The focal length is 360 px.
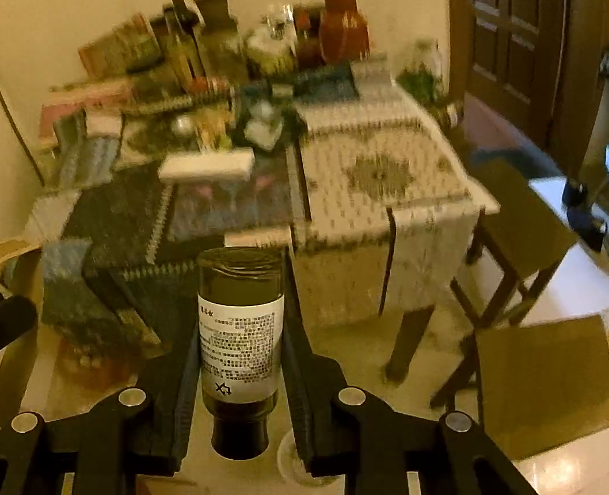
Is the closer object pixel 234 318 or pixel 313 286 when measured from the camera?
pixel 234 318

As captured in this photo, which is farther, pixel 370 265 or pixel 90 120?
pixel 90 120

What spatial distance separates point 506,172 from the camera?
86.2cm

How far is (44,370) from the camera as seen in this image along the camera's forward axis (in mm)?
940

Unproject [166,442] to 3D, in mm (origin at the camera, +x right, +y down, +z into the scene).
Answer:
(-27, 41, 61)

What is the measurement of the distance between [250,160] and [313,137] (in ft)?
0.39

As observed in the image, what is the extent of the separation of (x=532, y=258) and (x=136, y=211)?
819 mm

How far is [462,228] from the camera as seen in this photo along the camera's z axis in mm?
445

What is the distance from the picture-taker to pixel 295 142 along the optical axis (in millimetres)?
566

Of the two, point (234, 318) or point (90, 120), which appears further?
point (90, 120)

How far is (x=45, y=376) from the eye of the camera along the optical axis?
93.7 centimetres

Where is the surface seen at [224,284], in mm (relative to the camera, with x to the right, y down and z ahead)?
(-22, 10, 96)

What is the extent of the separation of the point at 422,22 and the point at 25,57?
4.200ft

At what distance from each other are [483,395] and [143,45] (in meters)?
1.09

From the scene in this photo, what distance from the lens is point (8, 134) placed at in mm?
869

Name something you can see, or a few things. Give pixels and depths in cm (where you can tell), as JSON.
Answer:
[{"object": "white roll", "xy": [206, 167], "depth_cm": 53.0}, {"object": "desk", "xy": [390, 185], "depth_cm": 47.3}, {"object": "stool", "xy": [551, 369]}, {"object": "dark bottle", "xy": [240, 340], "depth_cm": 9.5}]

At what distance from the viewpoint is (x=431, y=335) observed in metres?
1.08

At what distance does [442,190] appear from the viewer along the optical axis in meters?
0.45
